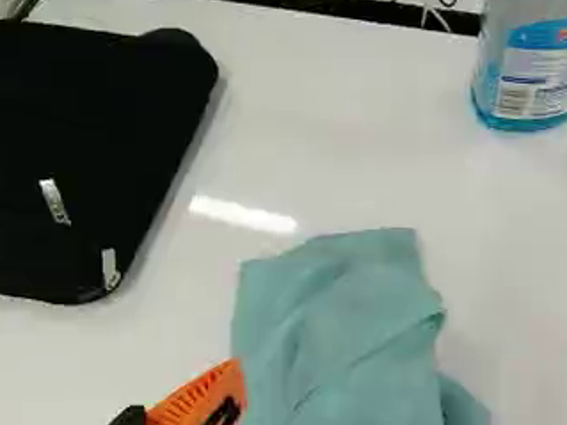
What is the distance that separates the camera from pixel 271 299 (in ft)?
1.07

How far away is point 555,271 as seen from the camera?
297 mm

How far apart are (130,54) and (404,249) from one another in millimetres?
303

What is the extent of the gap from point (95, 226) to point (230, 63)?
0.21 meters

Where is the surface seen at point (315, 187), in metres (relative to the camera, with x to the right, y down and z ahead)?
(0.029, -0.021, 0.385)

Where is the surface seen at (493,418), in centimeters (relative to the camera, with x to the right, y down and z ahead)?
(14.4, 14.6, 26.1)

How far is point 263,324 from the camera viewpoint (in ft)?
1.04

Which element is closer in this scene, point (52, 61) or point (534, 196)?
point (534, 196)

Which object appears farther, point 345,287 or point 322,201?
point 322,201

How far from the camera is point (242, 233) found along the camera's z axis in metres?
0.38

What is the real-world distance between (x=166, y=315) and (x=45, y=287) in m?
0.09

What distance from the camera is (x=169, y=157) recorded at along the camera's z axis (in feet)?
1.34

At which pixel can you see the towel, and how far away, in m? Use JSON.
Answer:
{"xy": [358, 411], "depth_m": 0.242}

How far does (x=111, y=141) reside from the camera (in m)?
0.41

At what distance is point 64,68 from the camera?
46.2cm

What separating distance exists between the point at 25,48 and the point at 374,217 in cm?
35.4

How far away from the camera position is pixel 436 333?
0.28 m

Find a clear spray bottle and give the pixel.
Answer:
[546, 56]

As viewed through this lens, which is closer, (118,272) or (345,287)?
(345,287)

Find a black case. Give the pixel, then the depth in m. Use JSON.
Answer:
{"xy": [9, 160], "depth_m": 0.426}
